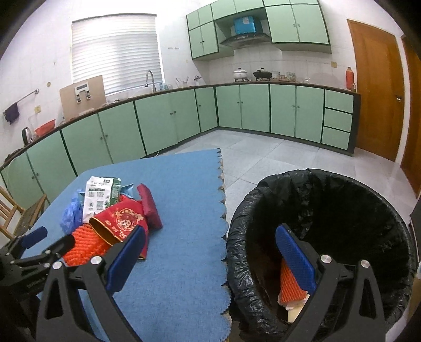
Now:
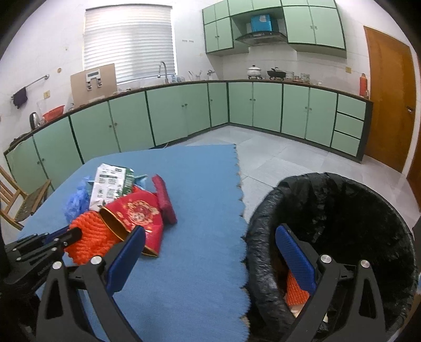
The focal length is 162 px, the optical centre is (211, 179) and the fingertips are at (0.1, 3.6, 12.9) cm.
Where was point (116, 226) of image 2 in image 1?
[105, 233]
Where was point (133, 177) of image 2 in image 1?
[119, 187]
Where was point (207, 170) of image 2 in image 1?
[191, 176]
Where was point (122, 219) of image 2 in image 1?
[110, 226]
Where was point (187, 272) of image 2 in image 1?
[171, 272]
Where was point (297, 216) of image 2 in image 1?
[280, 214]
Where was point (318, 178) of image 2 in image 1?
[300, 175]
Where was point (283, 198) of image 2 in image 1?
[263, 197]
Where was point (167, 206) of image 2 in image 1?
[151, 212]
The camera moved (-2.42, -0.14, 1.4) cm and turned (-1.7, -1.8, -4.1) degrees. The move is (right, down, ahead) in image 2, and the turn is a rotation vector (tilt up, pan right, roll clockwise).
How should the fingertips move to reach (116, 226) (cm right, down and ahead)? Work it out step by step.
Match in image 1: (105, 233)
Lens distortion: too large to triangulate
Depth by eye ≈ 17.6 cm
Right of the camera ≈ -12.1 cm
Down from the camera ≈ 6.1 cm
Offset = (right, down, depth) − fingertips = (-12.1, 6.1, 17.6) − (0.1, 3.6, 12.9) = (-12.2, 2.5, 4.7) cm
Between the fingers? no
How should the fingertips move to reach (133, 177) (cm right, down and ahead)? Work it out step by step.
Match in image 1: (119, 187)
Lens distortion: too large to triangulate
Depth by eye ≈ 26.4 cm
Right of the camera ≈ -13.8 cm
Down from the camera ≈ -0.3 cm
Offset = (right, down, depth) − fingertips = (-13.8, -0.3, 26.4) − (0.1, 3.6, 12.9) = (-13.9, -3.9, 13.5) cm
Between the fingers? no
